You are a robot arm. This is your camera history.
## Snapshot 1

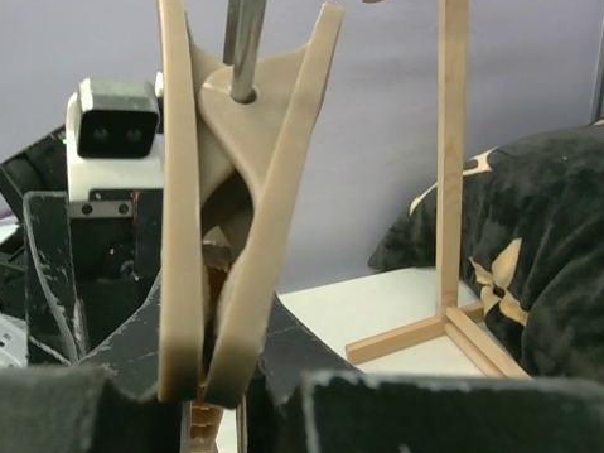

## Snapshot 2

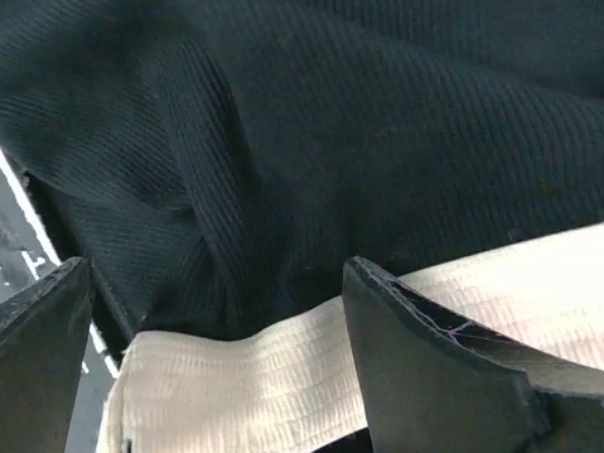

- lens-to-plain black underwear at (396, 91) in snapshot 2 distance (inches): 5.3
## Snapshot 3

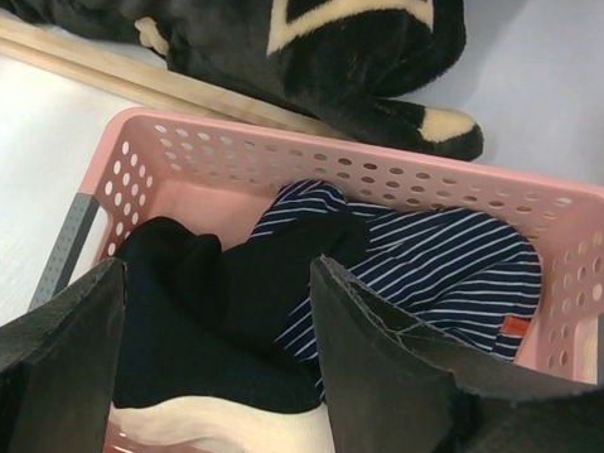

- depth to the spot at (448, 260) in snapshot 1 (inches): 26.4
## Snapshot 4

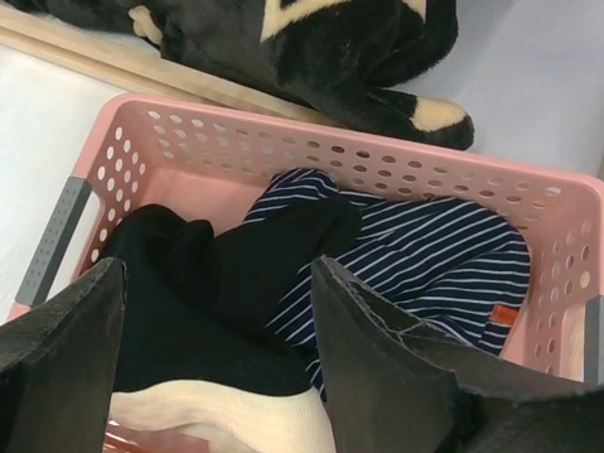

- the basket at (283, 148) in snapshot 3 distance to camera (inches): 13.0
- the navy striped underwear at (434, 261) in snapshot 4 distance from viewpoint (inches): 13.3
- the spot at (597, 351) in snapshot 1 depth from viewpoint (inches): 21.2
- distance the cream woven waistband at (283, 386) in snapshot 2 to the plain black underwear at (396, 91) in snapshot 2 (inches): 3.1
